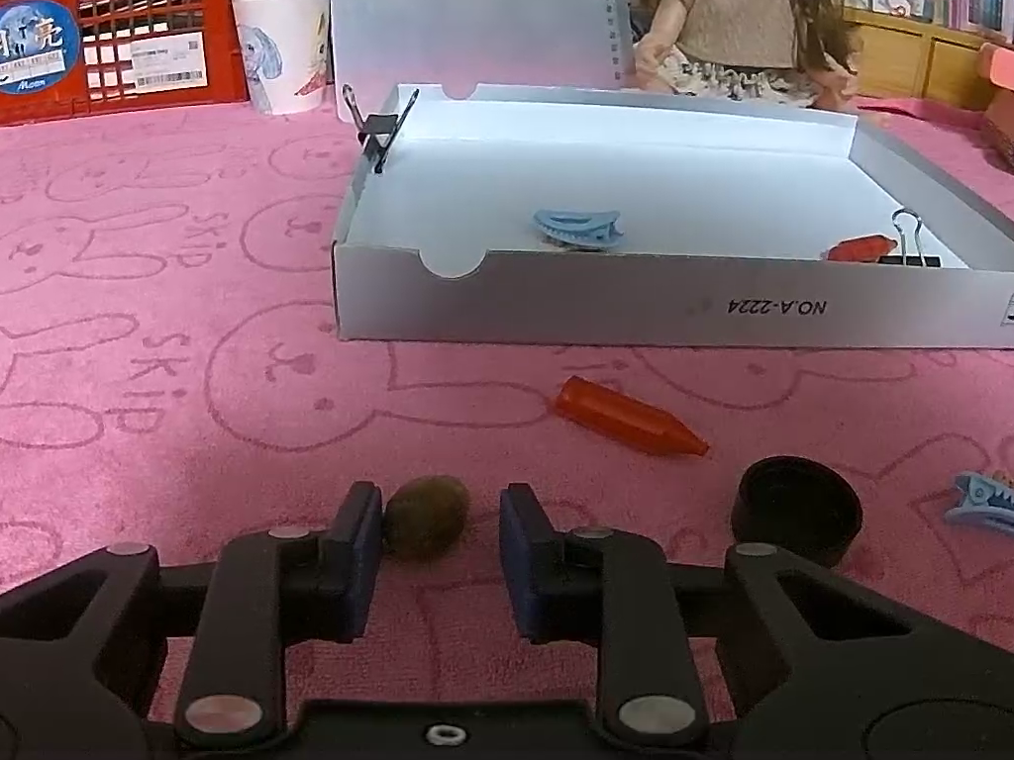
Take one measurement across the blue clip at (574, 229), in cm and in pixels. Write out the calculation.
Real size ≈ 3.3 cm
Endpoints: (539, 229), (619, 231)
Apparent size = √((619 - 539)² + (231 - 229)²) = 80 px
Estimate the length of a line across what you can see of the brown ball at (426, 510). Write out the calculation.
Real size ≈ 1.9 cm
Endpoints: (426, 477), (426, 558)
Apparent size = 558 - 477 = 81 px
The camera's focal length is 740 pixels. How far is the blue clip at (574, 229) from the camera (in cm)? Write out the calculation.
Distance = focal length × real size / apparent size = 740 × 3.3 / 80 = 30.5 cm
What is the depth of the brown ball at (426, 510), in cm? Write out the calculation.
Distance = focal length × real size / apparent size = 740 × 1.9 / 81 = 17.4 cm
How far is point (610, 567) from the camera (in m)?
0.092
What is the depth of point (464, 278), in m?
0.231
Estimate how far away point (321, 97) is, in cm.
51.1
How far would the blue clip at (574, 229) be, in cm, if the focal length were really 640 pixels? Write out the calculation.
Distance = focal length × real size / apparent size = 640 × 3.3 / 80 = 26.4 cm
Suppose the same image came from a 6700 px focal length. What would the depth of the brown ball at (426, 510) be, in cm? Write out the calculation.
Distance = focal length × real size / apparent size = 6700 × 1.9 / 81 = 157.2 cm
